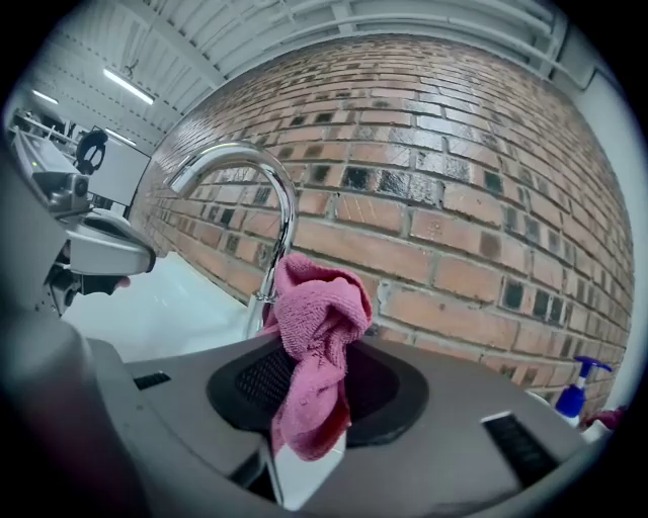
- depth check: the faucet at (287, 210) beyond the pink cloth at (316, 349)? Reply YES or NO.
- YES
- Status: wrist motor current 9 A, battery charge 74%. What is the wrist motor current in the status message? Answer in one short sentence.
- The wrist motor current is 9 A.
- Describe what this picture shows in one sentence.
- A wide-angle view from a gripper shows a pink cloth in front of a curved chrome faucet, with a brick wall behind it and a blue pump top off to the right.
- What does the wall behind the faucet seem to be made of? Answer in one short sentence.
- The wall seems to be made of brick.
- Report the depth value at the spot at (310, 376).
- 7.5 cm
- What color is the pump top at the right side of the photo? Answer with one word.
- Blue
